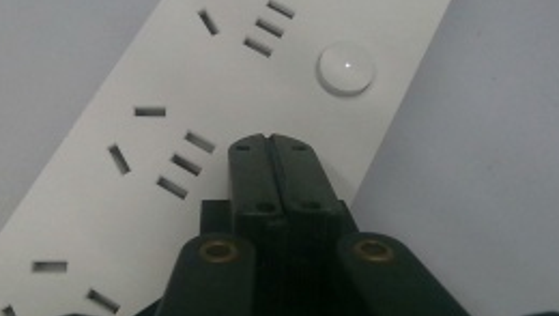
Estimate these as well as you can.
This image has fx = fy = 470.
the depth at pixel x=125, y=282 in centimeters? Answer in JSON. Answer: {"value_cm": 10.1}
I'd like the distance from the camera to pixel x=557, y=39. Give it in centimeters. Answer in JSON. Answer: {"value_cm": 17.6}
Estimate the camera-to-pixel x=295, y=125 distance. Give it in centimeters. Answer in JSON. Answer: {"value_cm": 11.7}
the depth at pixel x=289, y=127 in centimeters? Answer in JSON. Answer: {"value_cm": 11.6}
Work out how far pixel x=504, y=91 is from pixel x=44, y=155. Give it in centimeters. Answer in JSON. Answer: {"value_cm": 15.1}
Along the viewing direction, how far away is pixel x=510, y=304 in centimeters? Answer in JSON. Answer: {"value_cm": 15.0}
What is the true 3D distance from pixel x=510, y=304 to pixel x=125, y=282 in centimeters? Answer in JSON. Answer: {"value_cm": 11.4}
